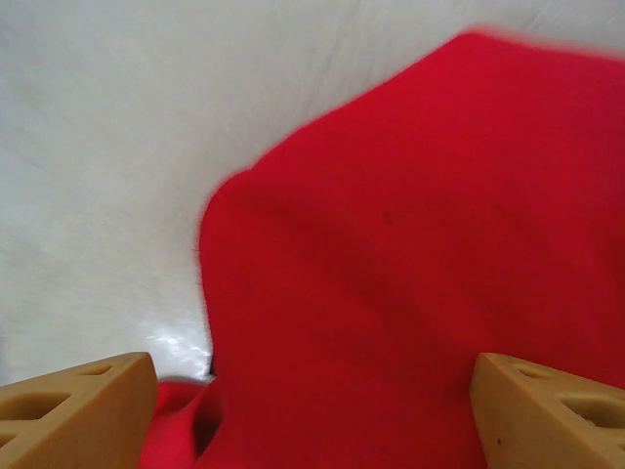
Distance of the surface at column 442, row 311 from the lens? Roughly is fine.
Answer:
Around 10 cm
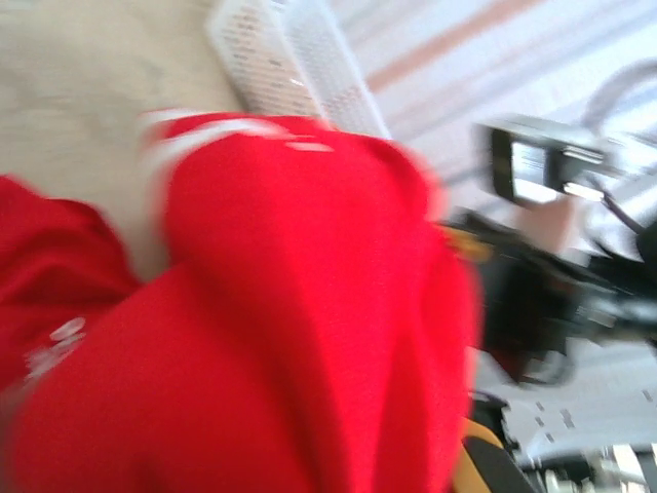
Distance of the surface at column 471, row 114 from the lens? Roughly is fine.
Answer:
Around 70 cm
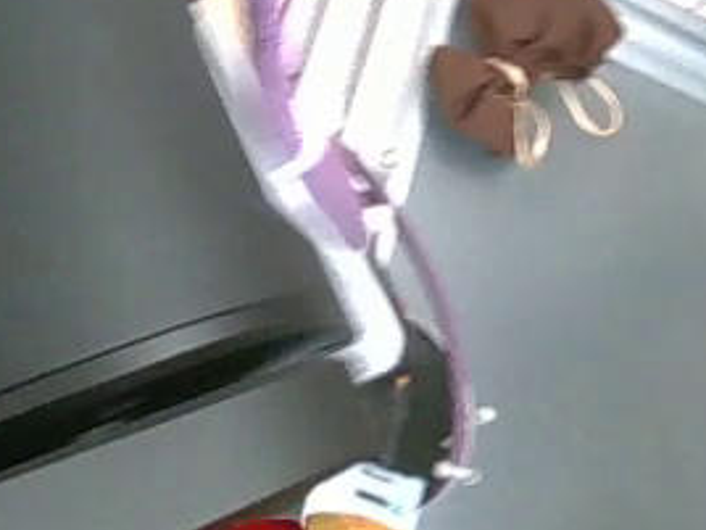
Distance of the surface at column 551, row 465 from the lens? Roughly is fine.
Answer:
Around 52 cm
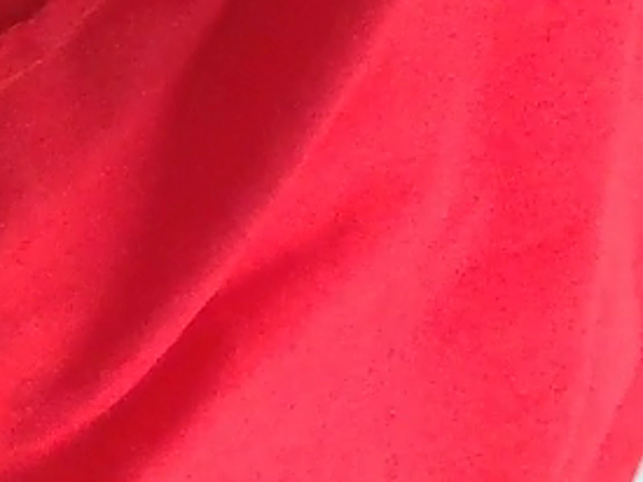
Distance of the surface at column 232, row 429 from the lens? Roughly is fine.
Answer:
Around 15 cm
